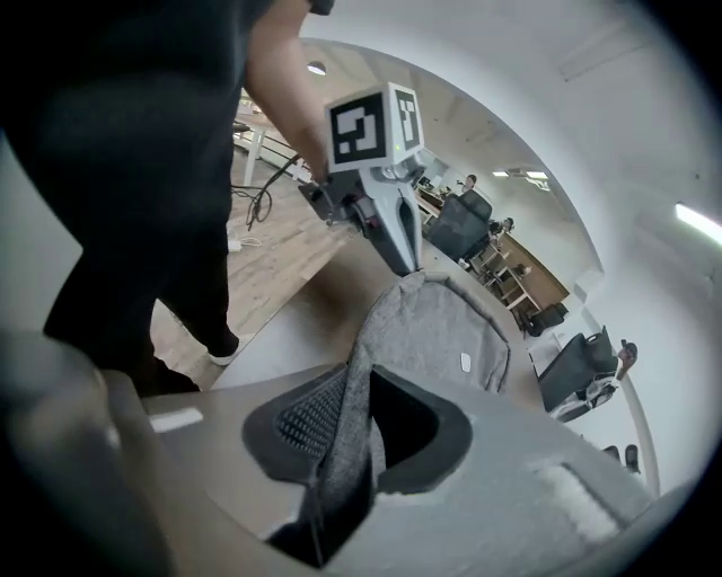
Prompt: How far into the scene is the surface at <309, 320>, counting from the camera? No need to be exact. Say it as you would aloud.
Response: nineteen centimetres

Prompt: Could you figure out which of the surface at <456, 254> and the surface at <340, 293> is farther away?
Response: the surface at <456, 254>

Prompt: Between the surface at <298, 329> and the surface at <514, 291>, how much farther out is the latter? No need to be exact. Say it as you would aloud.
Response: two hundred ninety centimetres

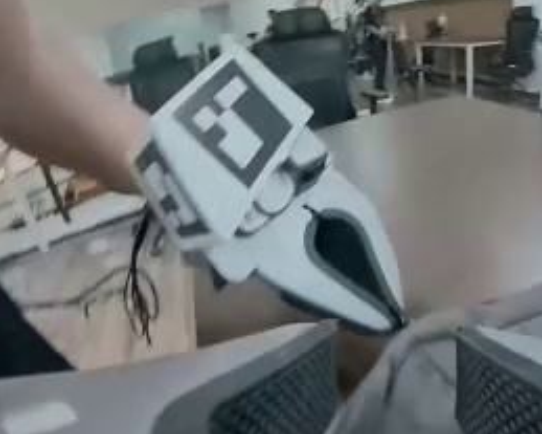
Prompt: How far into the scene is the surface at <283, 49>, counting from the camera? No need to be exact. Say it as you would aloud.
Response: one hundred sixty centimetres

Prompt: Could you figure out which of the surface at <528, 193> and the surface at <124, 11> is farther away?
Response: the surface at <124, 11>

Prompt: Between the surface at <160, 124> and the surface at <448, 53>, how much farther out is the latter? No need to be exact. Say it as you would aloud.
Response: three hundred thirty-two centimetres

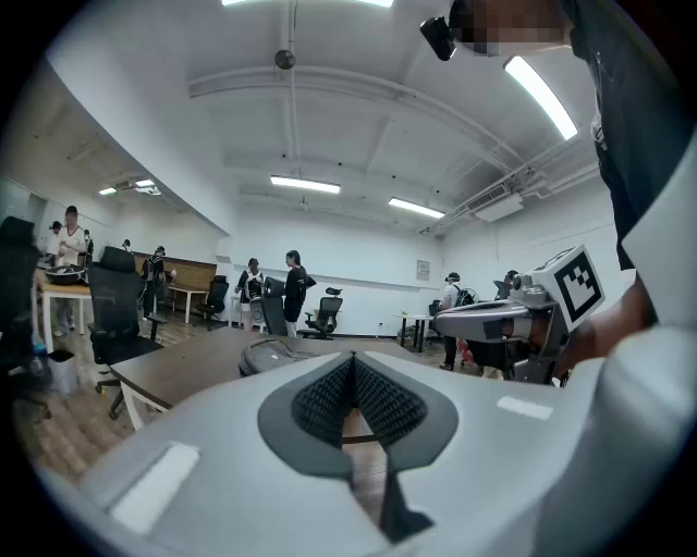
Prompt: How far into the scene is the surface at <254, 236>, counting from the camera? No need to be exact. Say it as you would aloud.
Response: three hundred forty-nine centimetres

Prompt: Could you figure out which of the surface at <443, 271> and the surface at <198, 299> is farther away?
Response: the surface at <443, 271>

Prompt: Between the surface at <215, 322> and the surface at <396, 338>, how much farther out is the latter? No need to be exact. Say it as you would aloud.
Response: ninety-nine centimetres

